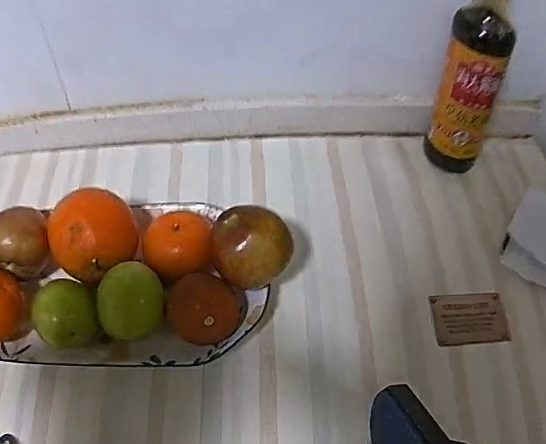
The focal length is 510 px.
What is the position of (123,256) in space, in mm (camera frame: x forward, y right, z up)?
(380, -115, -26)

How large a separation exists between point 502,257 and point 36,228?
41.5 cm

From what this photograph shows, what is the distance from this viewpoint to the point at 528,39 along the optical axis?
18.39 inches

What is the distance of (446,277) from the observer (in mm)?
438

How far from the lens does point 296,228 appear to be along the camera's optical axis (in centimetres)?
46.5

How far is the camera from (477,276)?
44.0cm

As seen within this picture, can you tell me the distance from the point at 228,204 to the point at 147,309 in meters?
0.158

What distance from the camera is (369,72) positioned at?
1.636ft

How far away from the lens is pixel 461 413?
36.2 centimetres

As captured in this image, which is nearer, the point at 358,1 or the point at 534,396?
the point at 534,396

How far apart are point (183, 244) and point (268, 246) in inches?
2.75

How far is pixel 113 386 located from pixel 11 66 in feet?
1.073

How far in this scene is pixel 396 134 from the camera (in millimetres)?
554

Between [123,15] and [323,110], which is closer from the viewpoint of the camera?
[123,15]

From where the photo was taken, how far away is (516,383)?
37.7 cm

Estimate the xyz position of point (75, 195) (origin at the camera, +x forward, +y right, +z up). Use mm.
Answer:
(386, -158, 23)

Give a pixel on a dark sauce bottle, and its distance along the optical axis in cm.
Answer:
[469, 77], 42.6 cm

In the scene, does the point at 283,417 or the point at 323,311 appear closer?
the point at 283,417
